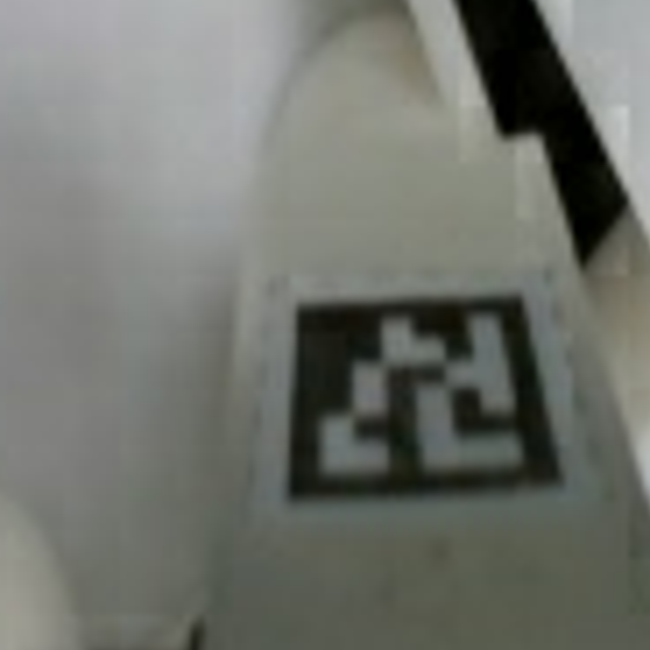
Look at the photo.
> Find the depth of the surface at (144,356). No need to be exact.
6 in.
> When you look at this picture and think about how far things are from the camera, which would you say is nearer, the surface at (208,385) or the surface at (420,328)?
Going with the surface at (420,328).
> Would the surface at (293,597) be more than 1.5 in from the camera in this shot? Answer yes or no.
yes
> Need depth of the surface at (399,166) from the camera. No need to be exact.
I'd estimate 4 in.
> Range to the surface at (476,38)? No need to be exact.
I'd say 6 in.
